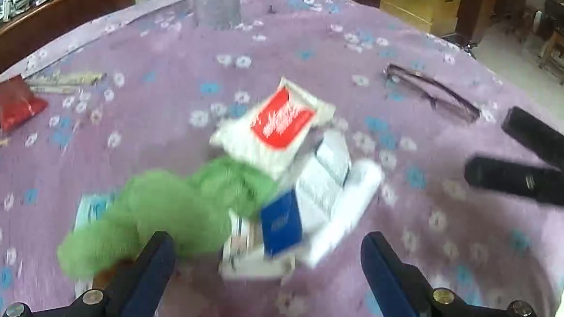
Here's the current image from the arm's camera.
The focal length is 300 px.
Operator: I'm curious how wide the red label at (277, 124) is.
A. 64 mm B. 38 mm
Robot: B
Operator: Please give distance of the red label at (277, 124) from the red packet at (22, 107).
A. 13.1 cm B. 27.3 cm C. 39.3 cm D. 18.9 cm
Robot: C
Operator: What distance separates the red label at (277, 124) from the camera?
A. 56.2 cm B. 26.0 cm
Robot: B
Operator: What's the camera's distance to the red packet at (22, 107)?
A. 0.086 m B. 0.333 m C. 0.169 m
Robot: B
